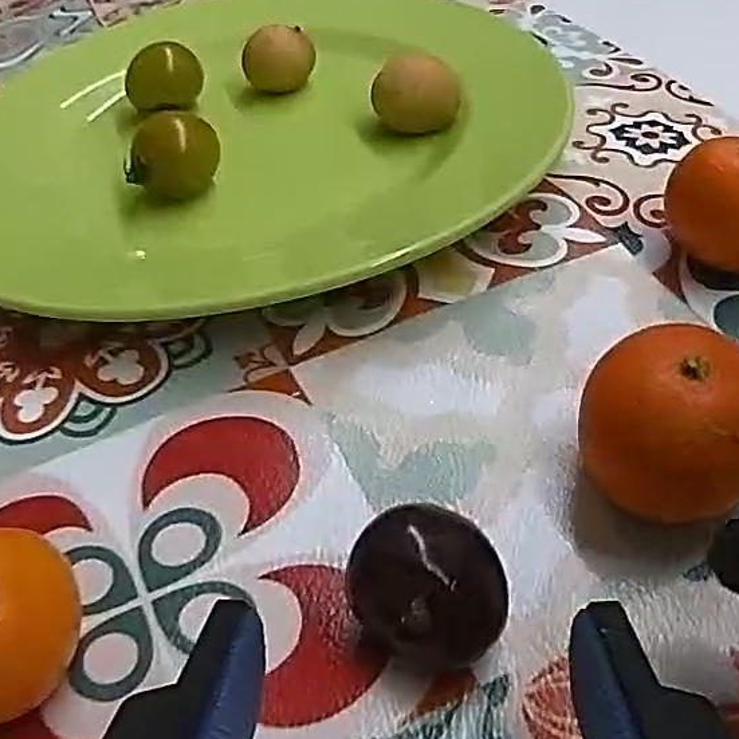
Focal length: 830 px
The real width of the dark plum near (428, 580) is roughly 0.03 m.
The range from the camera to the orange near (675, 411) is 0.14 m.
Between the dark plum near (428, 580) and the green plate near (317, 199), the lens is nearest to the dark plum.
